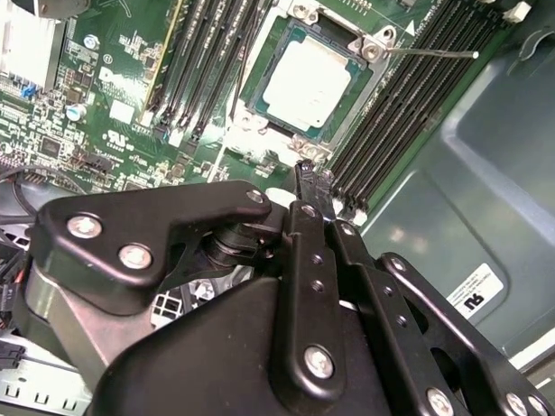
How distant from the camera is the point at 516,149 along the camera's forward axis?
0.574 feet

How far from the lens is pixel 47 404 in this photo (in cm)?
25.5

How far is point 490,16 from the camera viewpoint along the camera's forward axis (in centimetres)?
18.7

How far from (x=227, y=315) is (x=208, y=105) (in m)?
0.174

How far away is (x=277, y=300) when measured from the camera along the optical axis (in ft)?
0.274

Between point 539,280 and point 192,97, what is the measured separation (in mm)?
197

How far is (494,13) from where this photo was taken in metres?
0.186

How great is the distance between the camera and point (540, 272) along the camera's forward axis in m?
0.138

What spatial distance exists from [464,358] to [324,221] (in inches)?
2.47

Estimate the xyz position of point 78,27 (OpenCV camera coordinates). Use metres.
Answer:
(-0.111, -0.101, 0.198)

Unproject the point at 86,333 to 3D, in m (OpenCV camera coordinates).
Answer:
(-0.034, 0.023, 0.064)

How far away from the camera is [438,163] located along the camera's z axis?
22.1 centimetres

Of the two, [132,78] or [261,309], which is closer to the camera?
[261,309]

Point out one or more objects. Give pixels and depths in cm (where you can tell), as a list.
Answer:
- cpu (308, 80): 20.8 cm
- thin wire locking lever (434, 53)

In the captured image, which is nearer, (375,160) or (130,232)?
(130,232)

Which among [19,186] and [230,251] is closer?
[230,251]

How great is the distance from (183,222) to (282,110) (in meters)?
0.145

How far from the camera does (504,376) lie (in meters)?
0.091
